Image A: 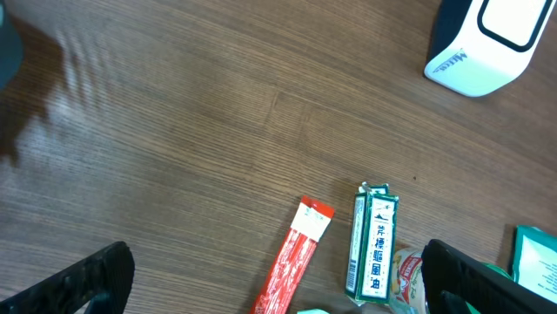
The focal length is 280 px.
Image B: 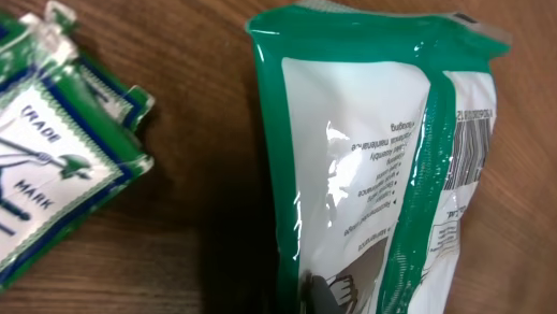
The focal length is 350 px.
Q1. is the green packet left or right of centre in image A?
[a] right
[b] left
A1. a

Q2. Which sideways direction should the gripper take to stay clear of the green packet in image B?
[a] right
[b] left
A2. a

